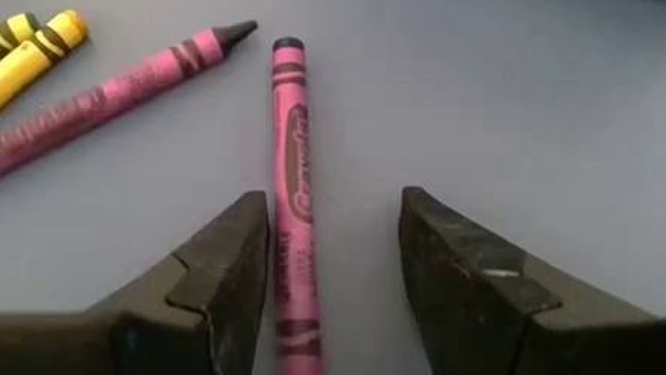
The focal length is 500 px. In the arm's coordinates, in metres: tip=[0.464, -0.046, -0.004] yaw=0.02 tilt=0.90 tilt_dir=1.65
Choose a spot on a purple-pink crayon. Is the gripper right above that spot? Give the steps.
Purple-pink crayon: pixel (299, 319)
Where the gripper would land: (333, 220)
Gap right in the picture ≈ -0.007 m
Gap up in the picture ≈ -0.021 m
Picture right, in the arm's axes = (cos(yaw), sin(yaw)) = (cos(0.02), sin(0.02)) = (1.000, 0.020)
Picture up, in the arm's axes = (-sin(yaw), cos(yaw)) = (-0.020, 1.000)
Move = gap right × picture right + gap up × picture up = -0.007 × (1.000, 0.020) + (-0.021) × (-0.020, 1.000) = (-0.007, -0.021) m
Target = tip + move = (0.464, -0.046) + (-0.007, -0.021) = (0.457, -0.067) m
Length of the move = √((-0.007)² + (-0.021)²) = 0.022 m
Lined up (within 0.02 m)? 0.022 ≥ 0.02, so no
